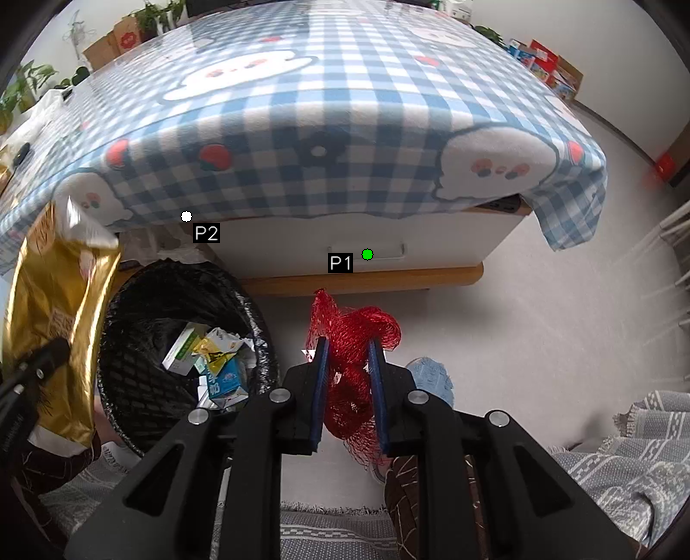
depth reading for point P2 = 18.9 cm
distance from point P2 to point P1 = 22.1 cm
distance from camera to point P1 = 34.1 cm
